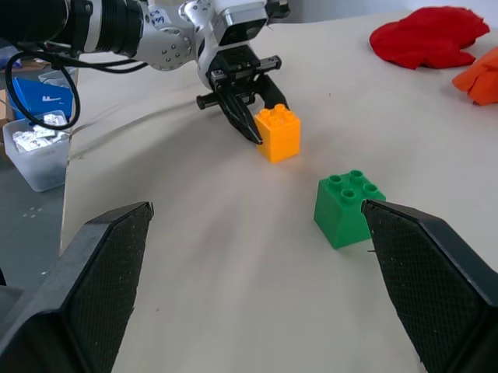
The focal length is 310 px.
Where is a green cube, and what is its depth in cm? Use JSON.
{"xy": [339, 217], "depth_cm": 19.1}
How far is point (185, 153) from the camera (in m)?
0.315
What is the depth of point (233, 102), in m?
0.315
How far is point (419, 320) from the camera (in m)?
0.072
